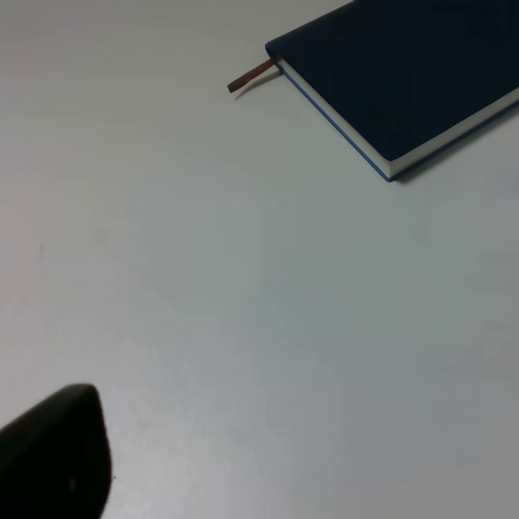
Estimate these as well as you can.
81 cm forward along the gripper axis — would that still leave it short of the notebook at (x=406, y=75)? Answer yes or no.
No
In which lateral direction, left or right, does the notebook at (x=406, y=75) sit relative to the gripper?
right
